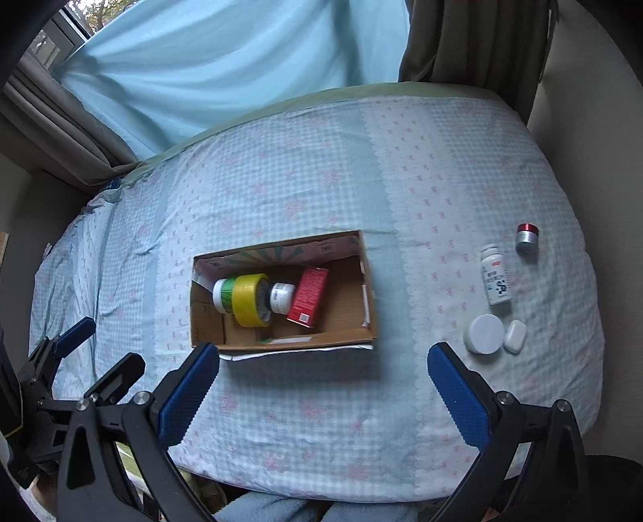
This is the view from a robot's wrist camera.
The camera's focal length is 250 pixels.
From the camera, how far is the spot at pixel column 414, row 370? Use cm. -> 37.1cm
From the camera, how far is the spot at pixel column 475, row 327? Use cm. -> 33.4cm
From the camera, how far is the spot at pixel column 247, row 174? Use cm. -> 55.0cm
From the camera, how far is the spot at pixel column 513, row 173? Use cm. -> 40.0cm
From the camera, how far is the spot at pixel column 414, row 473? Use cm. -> 30.8cm
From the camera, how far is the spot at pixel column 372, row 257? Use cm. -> 43.8cm
